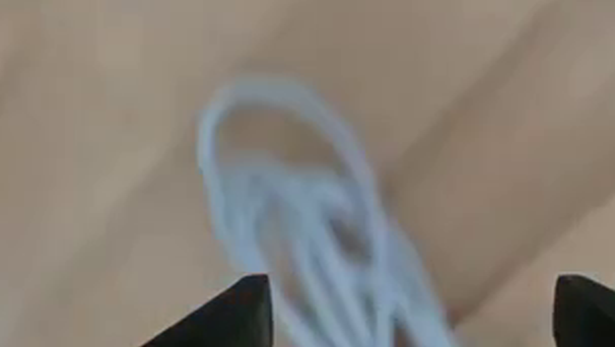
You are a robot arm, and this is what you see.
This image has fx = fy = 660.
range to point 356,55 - 0.173m
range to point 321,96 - 0.176m
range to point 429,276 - 0.183m
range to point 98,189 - 0.189m
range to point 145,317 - 0.196m
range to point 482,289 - 0.182m
